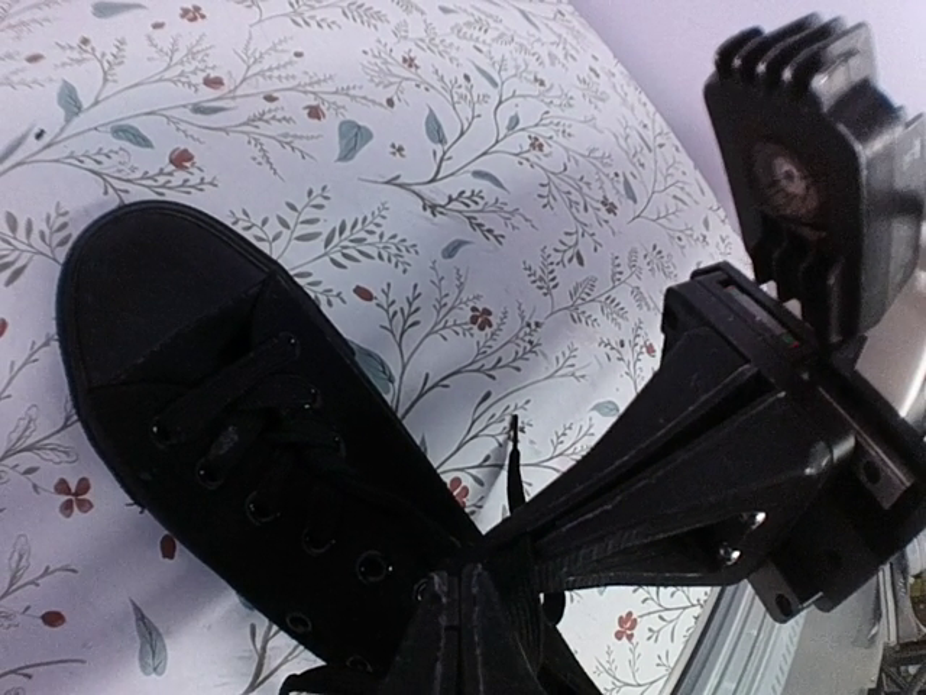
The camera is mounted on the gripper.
Question: left or right: gripper position relative to the shoe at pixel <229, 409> in the image?
a. right b. left
Answer: a.

Question: Imagine someone sliding the floral cloth at pixel <455, 167> over to the shoe. Right or left, in the image?
a. left b. right
Answer: a.

Question: When the shoe is moved over to the floral cloth at pixel <455, 167>, does it end up farther from the camera or closer to it?
a. closer b. farther
Answer: b.

